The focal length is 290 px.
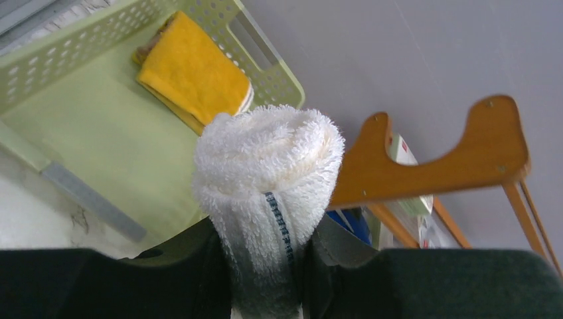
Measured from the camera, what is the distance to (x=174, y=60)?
12.24 inches

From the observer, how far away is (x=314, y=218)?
98mm

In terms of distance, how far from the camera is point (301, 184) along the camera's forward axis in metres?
0.09

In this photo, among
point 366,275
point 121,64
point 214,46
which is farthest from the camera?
point 214,46

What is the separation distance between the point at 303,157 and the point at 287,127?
1.5 centimetres

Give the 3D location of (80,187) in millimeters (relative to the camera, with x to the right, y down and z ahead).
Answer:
(-142, 17, 198)

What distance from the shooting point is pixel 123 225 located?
22.4 centimetres

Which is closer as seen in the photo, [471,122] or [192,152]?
[471,122]

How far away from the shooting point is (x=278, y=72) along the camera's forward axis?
0.41 meters

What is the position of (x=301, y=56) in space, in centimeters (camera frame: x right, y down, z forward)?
(2.6, -15.7, 42.6)

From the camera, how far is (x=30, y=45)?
0.19 metres

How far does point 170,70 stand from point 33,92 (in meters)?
0.12

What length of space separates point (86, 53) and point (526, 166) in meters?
0.40

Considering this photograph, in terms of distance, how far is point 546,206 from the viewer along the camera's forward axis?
483 millimetres

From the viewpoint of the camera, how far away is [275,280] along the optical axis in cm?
10.0

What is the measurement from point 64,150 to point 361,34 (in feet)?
1.15

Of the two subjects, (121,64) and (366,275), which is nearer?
(366,275)

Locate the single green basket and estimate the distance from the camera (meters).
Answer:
(60, 56), 0.229 meters
